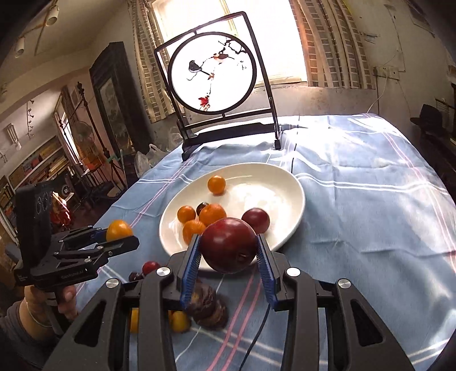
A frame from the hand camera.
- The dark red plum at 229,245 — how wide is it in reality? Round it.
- ~0.04m
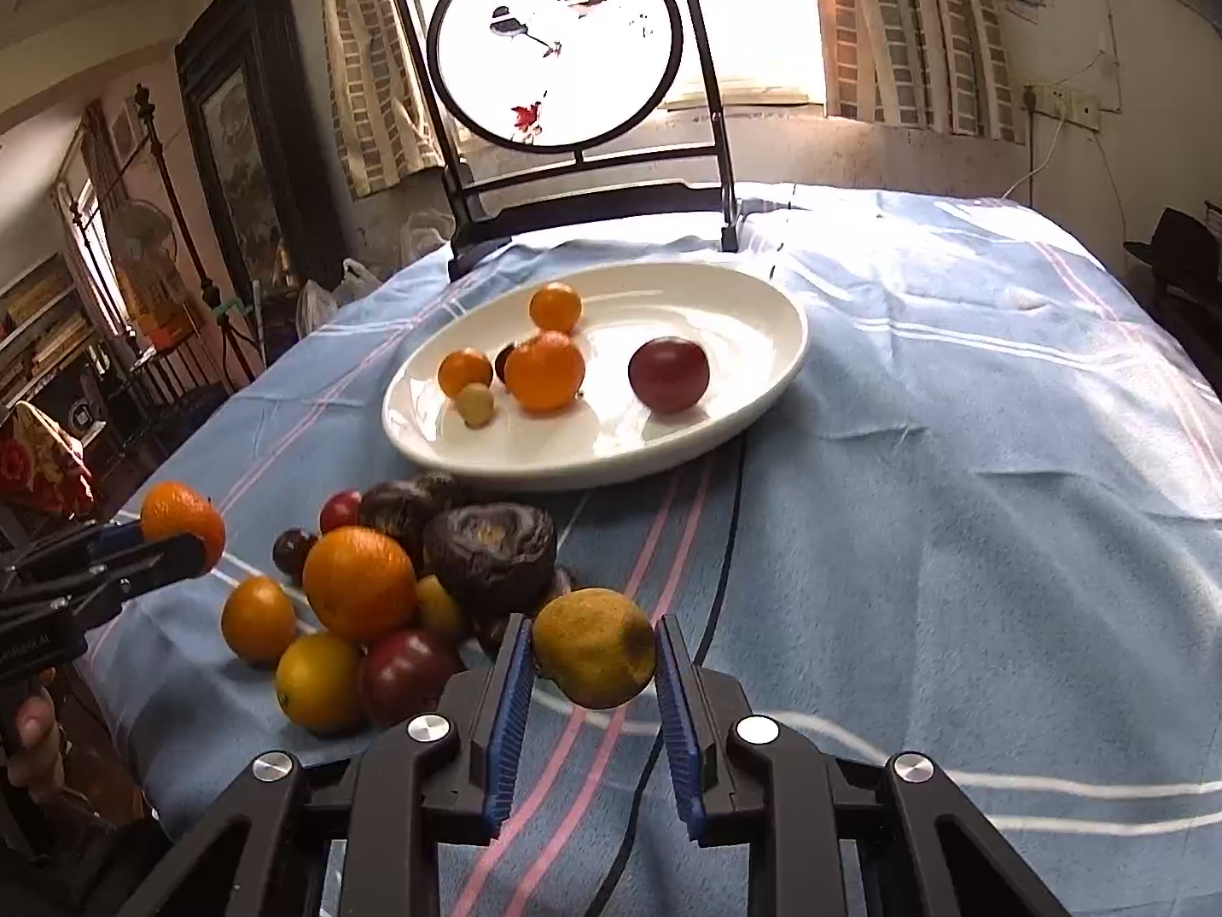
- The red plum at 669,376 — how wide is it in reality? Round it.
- ~0.04m
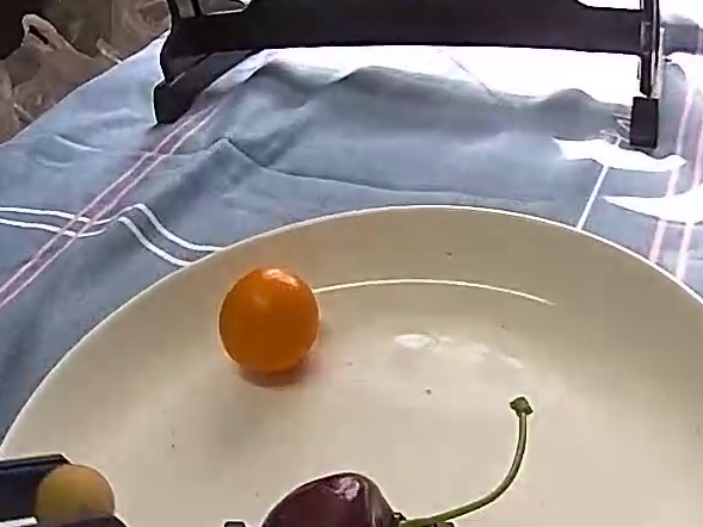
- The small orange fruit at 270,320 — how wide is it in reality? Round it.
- ~0.04m
